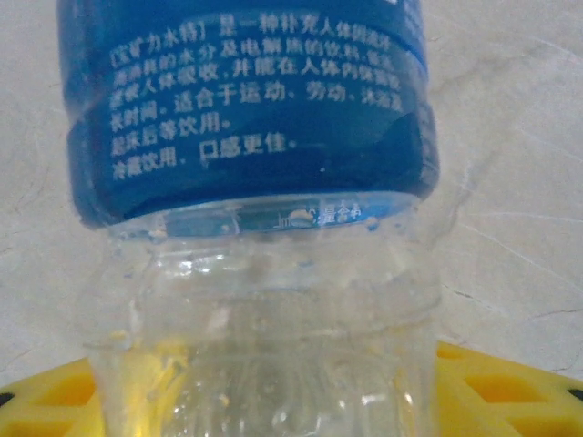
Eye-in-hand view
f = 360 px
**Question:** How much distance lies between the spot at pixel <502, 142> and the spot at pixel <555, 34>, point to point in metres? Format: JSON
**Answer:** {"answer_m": 0.044}

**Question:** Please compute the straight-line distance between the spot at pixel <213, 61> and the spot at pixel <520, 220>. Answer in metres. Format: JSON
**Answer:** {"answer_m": 0.101}

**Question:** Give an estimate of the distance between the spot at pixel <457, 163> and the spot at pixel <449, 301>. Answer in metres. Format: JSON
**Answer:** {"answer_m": 0.042}

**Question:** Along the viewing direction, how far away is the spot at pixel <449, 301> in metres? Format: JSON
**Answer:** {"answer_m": 0.103}

